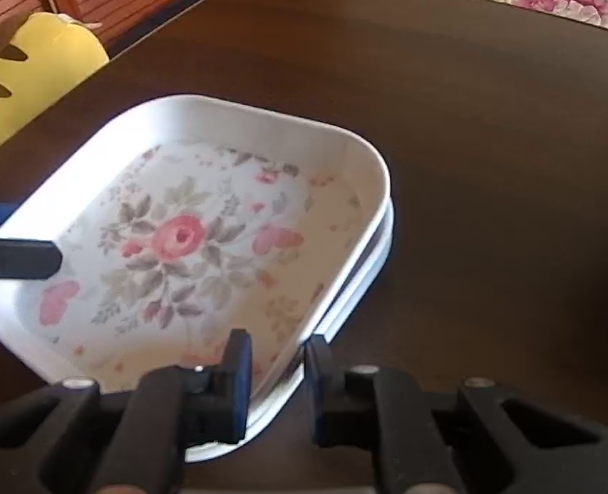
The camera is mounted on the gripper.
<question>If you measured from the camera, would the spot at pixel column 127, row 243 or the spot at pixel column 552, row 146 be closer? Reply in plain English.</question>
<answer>Between the spot at pixel column 552, row 146 and the spot at pixel column 127, row 243, the nearer to the camera turns out to be the spot at pixel column 127, row 243.</answer>
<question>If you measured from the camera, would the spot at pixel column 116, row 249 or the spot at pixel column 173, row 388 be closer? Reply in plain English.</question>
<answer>Between the spot at pixel column 173, row 388 and the spot at pixel column 116, row 249, the nearer to the camera turns out to be the spot at pixel column 173, row 388.</answer>
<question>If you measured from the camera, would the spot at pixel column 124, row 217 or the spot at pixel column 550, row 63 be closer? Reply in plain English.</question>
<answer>Between the spot at pixel column 550, row 63 and the spot at pixel column 124, row 217, the nearer to the camera turns out to be the spot at pixel column 124, row 217.</answer>
